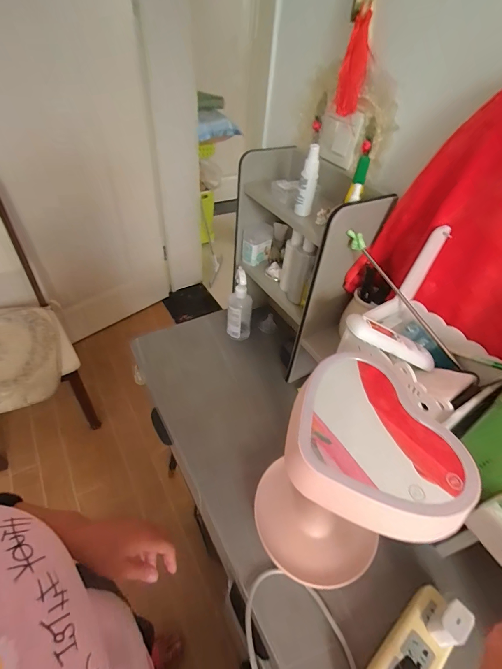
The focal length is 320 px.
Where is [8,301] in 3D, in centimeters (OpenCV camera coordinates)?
(-96.0, -13.1, 128.6)

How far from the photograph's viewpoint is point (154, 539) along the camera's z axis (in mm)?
413

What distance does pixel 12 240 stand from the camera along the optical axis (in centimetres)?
117.1

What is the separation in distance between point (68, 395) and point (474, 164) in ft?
4.997

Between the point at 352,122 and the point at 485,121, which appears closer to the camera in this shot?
the point at 485,121

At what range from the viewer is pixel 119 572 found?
1.272 ft

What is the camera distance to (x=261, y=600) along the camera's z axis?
50.8 cm

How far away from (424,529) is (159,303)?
1919mm

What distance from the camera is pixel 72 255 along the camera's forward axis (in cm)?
150.8

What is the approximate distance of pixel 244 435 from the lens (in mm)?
709

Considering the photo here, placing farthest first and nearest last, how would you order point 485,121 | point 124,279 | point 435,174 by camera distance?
1. point 124,279
2. point 435,174
3. point 485,121

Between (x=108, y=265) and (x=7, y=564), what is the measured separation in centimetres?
161.4

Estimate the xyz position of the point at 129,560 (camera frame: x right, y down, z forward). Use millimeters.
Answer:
(-148, 277, 396)

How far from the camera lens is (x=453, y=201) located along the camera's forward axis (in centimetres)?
40.9

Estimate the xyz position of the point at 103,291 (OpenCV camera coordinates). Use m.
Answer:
(-0.753, -0.218, 1.659)

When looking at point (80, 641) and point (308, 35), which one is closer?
point (80, 641)

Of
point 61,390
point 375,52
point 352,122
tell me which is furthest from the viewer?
point 61,390

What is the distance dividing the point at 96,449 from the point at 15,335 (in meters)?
0.579

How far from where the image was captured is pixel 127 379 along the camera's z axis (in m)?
1.819

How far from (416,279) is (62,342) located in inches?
47.68

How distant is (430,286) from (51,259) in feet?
5.080

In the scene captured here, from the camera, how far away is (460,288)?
44.8 cm
